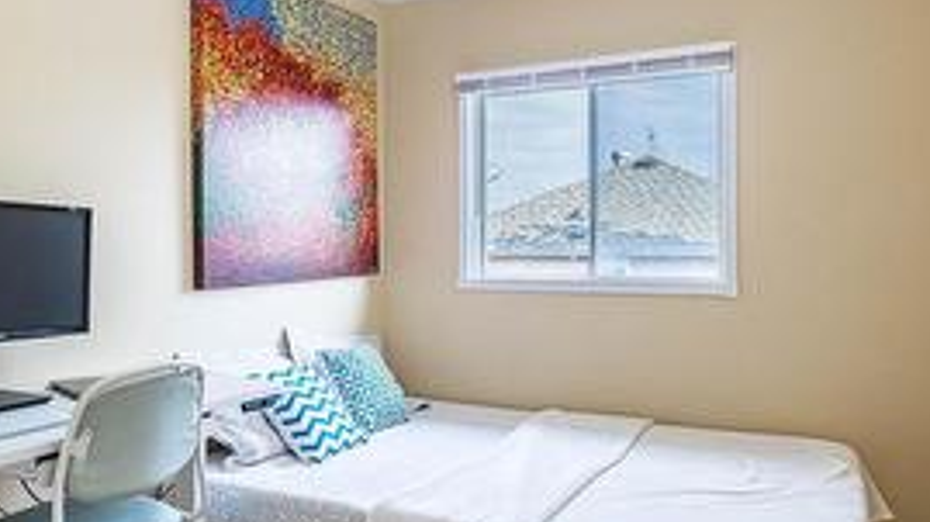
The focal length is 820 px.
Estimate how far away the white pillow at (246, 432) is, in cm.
281.1
